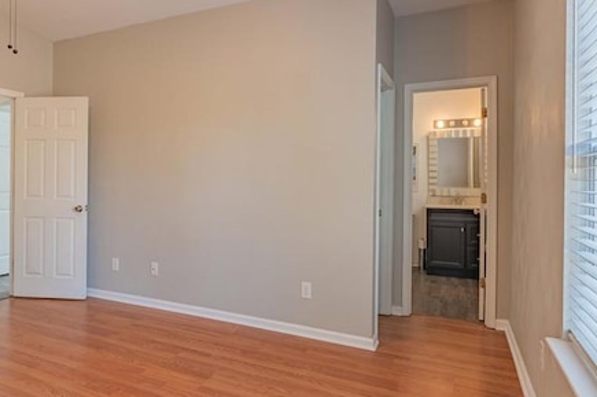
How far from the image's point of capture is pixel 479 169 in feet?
20.5

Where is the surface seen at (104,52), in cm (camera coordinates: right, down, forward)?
(-193, -145, 420)

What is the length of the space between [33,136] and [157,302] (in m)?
2.10

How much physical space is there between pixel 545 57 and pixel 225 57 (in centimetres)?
232

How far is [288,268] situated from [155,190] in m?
1.50

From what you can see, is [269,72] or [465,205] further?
[465,205]

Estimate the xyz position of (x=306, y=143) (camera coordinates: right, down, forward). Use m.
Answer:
(0.05, -0.41, 3.33)

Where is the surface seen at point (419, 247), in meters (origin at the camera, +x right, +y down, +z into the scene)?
(1.71, 0.72, 6.43)

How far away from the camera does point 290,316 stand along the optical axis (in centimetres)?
336

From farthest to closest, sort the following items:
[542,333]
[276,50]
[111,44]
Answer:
[111,44], [276,50], [542,333]

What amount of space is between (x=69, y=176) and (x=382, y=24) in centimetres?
316

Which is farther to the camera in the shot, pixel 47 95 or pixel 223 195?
pixel 47 95

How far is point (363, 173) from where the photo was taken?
3154 millimetres

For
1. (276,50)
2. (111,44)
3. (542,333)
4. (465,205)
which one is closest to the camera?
(542,333)

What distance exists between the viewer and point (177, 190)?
151 inches

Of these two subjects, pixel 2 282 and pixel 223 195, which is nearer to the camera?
pixel 223 195

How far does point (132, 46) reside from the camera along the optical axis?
4076 mm

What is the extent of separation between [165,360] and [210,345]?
39 cm

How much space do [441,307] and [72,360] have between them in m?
3.27

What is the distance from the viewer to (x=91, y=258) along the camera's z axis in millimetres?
4229

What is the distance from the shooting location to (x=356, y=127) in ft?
10.4

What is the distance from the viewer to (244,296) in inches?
139

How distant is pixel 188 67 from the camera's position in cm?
380
